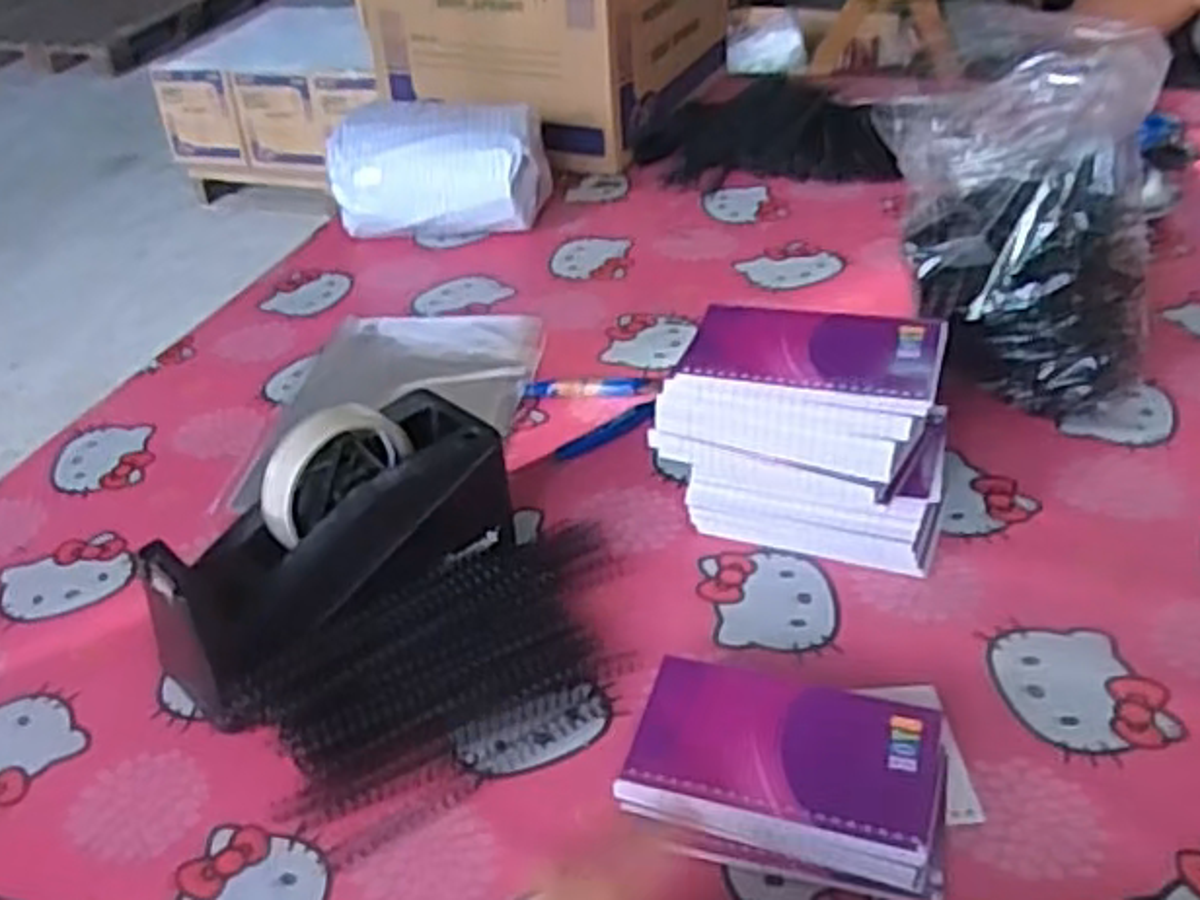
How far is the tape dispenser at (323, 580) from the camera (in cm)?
60.7
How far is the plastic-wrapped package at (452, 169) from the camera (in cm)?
102.9
